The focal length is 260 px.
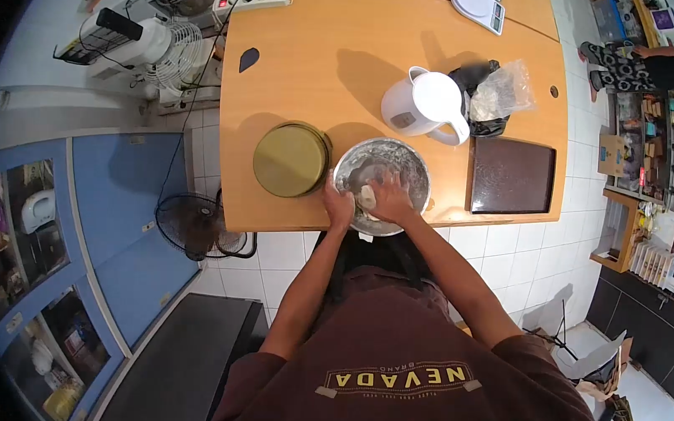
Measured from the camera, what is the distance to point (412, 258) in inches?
22.23

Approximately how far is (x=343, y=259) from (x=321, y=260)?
2.86 inches

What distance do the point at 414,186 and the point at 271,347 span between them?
0.51 metres

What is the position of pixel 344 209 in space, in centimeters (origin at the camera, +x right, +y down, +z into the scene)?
(1.7, -0.3, 56.9)

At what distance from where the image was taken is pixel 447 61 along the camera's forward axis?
1.981 ft

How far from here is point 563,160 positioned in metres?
0.66

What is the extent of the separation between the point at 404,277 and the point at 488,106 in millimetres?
503

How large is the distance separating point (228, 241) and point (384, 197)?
0.92 m

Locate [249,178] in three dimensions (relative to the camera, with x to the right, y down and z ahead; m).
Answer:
(-0.242, -0.085, 0.672)

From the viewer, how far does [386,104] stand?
608mm

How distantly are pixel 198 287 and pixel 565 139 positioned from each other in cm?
194.5

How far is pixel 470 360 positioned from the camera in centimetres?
23.1

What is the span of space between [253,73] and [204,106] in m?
0.88

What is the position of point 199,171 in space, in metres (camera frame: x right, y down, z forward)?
(-0.833, -0.230, 1.373)

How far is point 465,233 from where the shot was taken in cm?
146.0

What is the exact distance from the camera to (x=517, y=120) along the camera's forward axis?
2.130 ft

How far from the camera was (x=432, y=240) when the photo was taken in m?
0.48

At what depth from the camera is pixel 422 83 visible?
17.04 inches
